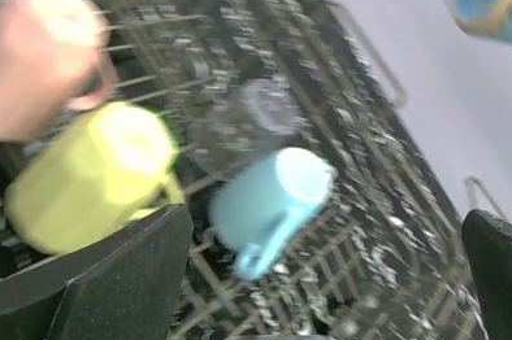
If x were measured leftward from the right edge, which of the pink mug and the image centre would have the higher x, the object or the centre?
The object.
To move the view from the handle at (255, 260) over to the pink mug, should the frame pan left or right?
Left.
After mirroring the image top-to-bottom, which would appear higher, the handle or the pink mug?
The handle.
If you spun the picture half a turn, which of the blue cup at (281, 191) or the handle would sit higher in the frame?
The handle.
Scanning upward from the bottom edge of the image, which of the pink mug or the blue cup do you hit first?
The blue cup.
